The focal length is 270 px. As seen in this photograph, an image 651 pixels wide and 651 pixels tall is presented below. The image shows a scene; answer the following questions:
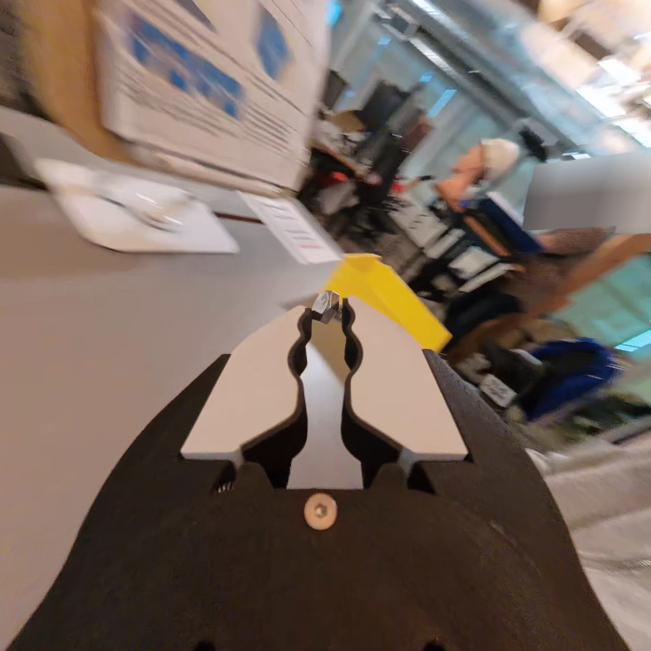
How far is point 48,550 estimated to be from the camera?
170 millimetres

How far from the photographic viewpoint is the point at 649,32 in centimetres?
268.0

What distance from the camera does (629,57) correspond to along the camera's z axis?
3027 millimetres

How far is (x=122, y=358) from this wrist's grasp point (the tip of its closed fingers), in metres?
0.237

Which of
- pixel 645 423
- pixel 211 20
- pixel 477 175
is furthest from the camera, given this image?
pixel 477 175

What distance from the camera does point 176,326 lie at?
331mm

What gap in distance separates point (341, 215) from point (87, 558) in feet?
11.873

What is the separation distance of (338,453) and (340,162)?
312.4cm

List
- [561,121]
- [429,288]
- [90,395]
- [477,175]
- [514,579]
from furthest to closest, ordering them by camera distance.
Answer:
[561,121], [429,288], [477,175], [90,395], [514,579]

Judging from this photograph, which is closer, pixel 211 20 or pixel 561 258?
pixel 211 20

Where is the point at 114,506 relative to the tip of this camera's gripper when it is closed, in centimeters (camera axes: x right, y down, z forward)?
(-4.1, 4.5, -9.0)

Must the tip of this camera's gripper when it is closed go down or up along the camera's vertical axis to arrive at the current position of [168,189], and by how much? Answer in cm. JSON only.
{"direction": "up", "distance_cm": 23.3}

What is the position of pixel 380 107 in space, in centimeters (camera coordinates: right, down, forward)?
(80.8, -321.4, 403.0)

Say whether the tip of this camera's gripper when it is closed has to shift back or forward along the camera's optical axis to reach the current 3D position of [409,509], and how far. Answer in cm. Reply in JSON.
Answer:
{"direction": "back", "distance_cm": 9.4}

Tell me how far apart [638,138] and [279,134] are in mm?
5116

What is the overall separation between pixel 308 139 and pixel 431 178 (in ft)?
16.221

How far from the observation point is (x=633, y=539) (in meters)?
0.248

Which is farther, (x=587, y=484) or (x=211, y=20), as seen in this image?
(x=587, y=484)

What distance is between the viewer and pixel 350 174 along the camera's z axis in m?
3.280

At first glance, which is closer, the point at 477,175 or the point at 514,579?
the point at 514,579

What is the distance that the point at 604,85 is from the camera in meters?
3.171

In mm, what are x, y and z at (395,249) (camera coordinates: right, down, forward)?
(1116, -1220, 4376)

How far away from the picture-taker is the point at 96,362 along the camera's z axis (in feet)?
0.828

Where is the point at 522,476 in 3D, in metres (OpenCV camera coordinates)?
(0.043, 0.033, 0.059)

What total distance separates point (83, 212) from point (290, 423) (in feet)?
1.439

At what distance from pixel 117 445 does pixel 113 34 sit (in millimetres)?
326

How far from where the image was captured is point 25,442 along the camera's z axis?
0.193 metres
